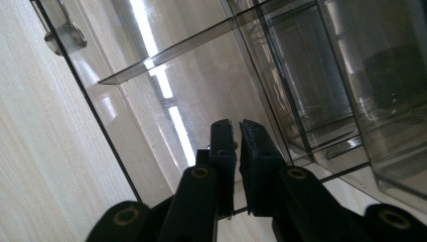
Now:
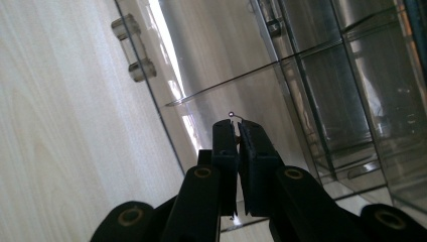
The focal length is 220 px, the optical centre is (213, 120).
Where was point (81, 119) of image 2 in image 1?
[12, 109]
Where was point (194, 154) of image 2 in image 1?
[153, 143]
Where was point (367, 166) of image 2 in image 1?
[347, 143]
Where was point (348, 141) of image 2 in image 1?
[327, 117]
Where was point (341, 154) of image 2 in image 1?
[319, 133]
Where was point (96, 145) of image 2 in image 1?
[34, 139]
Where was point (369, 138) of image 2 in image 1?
[350, 113]
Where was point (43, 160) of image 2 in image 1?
out of view
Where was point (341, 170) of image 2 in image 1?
[319, 150]
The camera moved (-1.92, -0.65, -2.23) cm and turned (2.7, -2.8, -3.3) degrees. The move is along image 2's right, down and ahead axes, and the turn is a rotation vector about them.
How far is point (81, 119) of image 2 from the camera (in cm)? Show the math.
Same point in image 1: (12, 109)
Lens distortion: small
Corrected for the turn = (12, 109) rotated by (-2.7, 2.8, 3.3) degrees = (32, 109)
Parallax in x = 32 - 81 = -49 px
Pixels from centre = 32 - 213 = -181 px
Depth = (focal length × move right - pixels from centre × move ahead) / parallax = (220 × (-1.92) - (-181) × (-2.23)) / (-49) = (-422.4 - 403.63) / (-49) = -826.03 / (-49) = 16.9 cm
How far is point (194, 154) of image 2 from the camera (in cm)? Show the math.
Same point in image 1: (153, 143)
Lens distortion: small
Corrected for the turn = (153, 143) rotated by (-2.7, 2.8, 3.3) degrees = (163, 150)
Parallax in x = 163 - 194 = -31 px
Pixels from centre = 163 - 213 = -50 px
Depth = (focal length × move right - pixels from centre × move ahead) / parallax = (220 × (-1.92) - (-50) × (-2.23)) / (-31) = (-422.4 - 111.5) / (-31) = -533.9 / (-31) = 17.2 cm
